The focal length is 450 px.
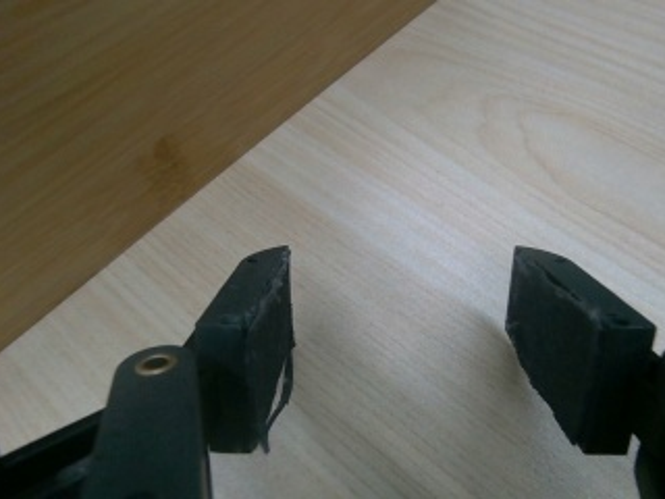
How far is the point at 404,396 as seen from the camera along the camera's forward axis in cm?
10.4

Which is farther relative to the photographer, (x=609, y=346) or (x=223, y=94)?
(x=223, y=94)

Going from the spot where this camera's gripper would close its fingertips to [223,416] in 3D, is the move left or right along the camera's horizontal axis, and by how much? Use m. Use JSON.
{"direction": "left", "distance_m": 0.032}

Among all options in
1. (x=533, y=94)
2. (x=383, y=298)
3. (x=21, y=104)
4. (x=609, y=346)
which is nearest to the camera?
(x=609, y=346)

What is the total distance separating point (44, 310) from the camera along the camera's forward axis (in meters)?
0.122

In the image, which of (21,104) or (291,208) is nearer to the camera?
(21,104)

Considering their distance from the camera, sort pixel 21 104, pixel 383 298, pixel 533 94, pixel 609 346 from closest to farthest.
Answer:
pixel 609 346 → pixel 21 104 → pixel 383 298 → pixel 533 94

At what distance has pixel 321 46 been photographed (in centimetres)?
14.3

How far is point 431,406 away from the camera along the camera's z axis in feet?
0.335

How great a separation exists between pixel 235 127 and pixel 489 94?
8.5 centimetres

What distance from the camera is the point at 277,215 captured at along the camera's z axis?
0.133 metres

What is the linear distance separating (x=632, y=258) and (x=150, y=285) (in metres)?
0.129

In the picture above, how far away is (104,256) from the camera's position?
0.127m

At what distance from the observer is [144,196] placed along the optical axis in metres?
0.125

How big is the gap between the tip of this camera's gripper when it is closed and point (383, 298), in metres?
0.008

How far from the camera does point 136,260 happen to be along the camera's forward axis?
0.129 meters

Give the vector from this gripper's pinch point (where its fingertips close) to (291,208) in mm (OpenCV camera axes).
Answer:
(-28, -18, 22)

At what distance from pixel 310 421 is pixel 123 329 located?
54 mm

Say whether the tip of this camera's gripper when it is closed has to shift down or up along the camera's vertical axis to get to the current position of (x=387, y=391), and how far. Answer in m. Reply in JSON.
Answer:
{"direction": "down", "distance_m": 0.027}

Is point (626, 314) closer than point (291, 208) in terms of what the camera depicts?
Yes

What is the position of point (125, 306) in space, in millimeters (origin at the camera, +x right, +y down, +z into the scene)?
(-54, 15, 122)

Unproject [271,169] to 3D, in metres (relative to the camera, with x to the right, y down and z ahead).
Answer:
(-0.019, -0.025, 0.142)

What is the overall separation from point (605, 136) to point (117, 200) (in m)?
0.144

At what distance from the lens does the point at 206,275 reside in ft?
0.410

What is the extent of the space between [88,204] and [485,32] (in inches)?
5.79

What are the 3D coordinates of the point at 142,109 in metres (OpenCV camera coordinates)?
(-0.045, -0.033, 0.110)

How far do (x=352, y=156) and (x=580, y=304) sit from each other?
0.293ft
